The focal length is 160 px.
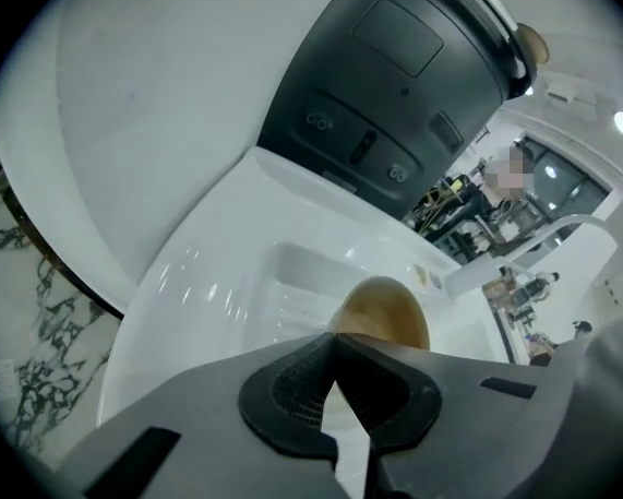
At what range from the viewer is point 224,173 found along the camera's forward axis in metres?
0.16

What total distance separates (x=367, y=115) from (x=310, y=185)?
0.783 ft

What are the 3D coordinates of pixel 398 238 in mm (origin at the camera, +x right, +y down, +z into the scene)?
(146, -19, 255)

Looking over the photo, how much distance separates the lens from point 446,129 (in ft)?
0.86

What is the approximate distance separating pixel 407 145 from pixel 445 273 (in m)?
0.30

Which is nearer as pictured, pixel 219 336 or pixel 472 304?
pixel 219 336

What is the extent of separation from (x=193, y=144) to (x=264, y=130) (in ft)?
1.03

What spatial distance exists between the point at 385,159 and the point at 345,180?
0.365 feet

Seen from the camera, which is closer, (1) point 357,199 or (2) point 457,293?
(1) point 357,199

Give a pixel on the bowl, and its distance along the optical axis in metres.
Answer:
(387, 311), 0.141 metres

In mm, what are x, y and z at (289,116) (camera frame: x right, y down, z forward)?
(-52, -282, 300)

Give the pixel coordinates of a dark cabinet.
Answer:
(404, 85)

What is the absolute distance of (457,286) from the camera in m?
0.26

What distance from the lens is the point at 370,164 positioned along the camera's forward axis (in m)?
0.36

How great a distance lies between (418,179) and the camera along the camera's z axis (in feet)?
1.22

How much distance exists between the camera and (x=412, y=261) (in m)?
0.26

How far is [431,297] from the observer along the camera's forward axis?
0.25m

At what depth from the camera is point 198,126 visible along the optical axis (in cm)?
7.9

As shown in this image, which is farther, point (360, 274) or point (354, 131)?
point (354, 131)
